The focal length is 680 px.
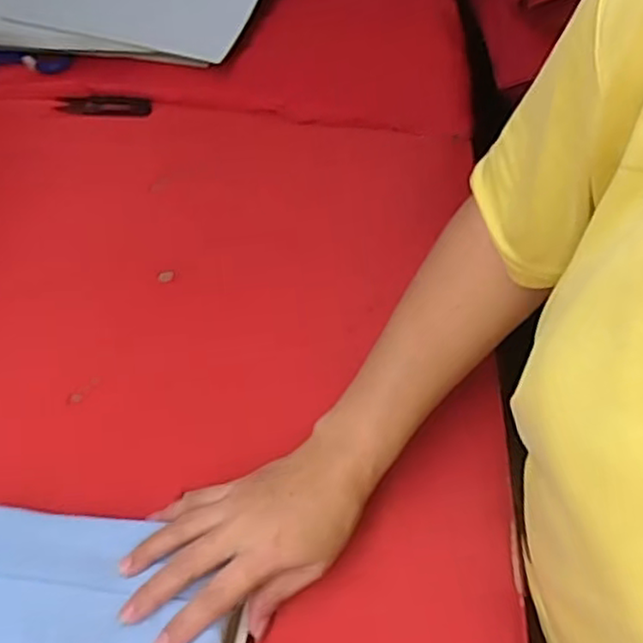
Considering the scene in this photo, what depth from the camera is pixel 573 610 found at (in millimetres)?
310

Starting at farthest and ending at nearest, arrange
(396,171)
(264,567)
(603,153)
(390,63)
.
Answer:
(390,63), (396,171), (264,567), (603,153)

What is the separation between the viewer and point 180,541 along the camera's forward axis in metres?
0.425

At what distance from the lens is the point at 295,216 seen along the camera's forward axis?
2.016 ft

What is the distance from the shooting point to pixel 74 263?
61.3 cm

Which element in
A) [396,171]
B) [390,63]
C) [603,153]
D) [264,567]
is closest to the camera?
[603,153]

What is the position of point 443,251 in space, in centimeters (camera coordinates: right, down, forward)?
(7.5, -4.3, 42.1)

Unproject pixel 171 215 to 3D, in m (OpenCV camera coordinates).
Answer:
(-0.136, -0.096, 0.621)

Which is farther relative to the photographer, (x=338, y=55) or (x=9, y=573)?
(x=338, y=55)

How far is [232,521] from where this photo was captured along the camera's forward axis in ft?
1.345

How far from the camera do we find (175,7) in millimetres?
1103

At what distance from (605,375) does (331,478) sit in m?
0.207

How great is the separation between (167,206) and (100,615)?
1.165ft

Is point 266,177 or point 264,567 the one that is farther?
point 266,177

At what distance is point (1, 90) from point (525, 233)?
1.860ft

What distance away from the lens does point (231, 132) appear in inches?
25.31

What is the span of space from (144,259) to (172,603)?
0.311 metres

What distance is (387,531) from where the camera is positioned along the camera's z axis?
1.467 feet

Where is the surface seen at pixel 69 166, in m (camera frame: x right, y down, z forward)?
(-0.239, -0.147, 0.648)

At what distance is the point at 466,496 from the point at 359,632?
0.110 m

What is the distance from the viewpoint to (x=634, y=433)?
24.4cm

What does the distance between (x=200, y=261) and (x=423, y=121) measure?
0.793 ft

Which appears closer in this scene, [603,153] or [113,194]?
[603,153]
